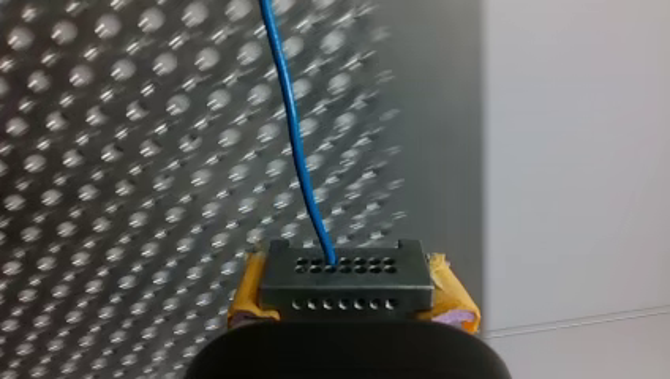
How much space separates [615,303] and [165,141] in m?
0.30

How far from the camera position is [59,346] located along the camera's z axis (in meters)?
0.30

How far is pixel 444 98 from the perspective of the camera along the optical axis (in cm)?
24.1

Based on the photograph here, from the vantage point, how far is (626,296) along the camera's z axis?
0.31 metres

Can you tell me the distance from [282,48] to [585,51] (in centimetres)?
15.0

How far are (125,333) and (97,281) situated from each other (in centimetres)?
4.2

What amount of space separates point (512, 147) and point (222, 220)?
0.538 feet

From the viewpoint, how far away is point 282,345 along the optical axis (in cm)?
8.0

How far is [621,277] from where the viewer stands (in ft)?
1.00

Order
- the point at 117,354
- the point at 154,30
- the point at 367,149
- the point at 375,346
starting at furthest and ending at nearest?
the point at 117,354
the point at 367,149
the point at 154,30
the point at 375,346

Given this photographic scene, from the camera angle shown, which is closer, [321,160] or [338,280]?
[338,280]

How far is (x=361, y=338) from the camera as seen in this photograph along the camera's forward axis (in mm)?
82

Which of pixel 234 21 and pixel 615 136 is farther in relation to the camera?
pixel 615 136

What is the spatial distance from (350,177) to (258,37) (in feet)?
0.28

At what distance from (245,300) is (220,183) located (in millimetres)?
150

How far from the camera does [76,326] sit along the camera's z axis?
0.959ft

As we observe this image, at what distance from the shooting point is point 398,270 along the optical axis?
11.6 centimetres

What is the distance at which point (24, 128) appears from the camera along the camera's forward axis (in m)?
0.23

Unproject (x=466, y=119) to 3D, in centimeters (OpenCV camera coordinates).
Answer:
(6.7, -4.3, 24.7)

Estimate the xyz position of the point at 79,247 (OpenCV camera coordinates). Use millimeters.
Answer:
(-144, 25, 268)

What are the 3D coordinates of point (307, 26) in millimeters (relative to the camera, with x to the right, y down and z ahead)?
(-14, -82, 221)

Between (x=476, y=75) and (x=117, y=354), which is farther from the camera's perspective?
(x=117, y=354)

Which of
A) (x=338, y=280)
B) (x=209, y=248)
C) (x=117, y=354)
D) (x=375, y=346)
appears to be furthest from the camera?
(x=117, y=354)
